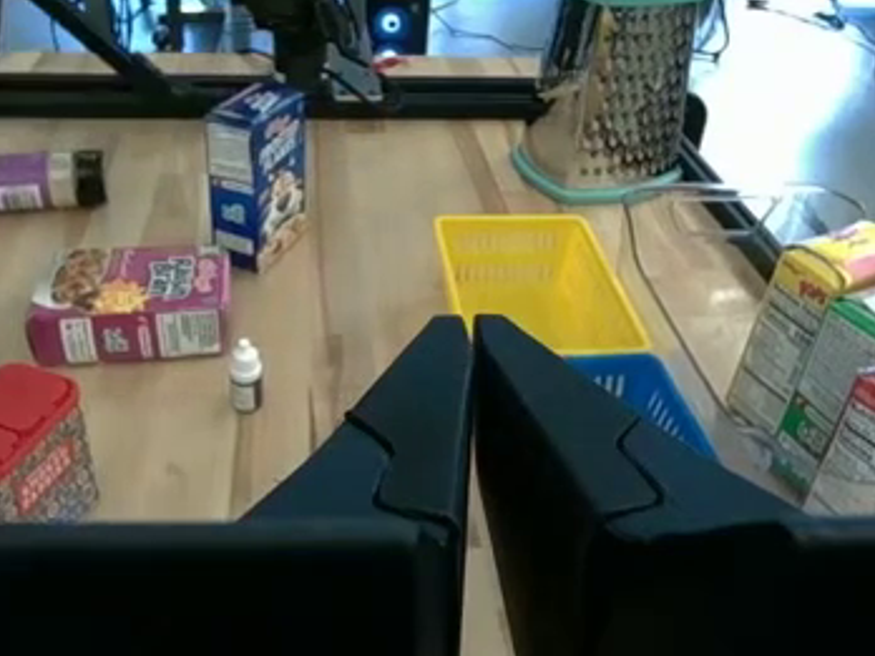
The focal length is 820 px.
how long the pink carton at [129, 302] in real life
I need it in inches. Round it.
5 inches.
Give an estimate of the overall length of the blue box at [257, 121]. I need it in inches. Round it.
5 inches.
How wide is the pink carton at [129, 302] where the fingers would close on it? I need it in inches. Round it.
3 inches.
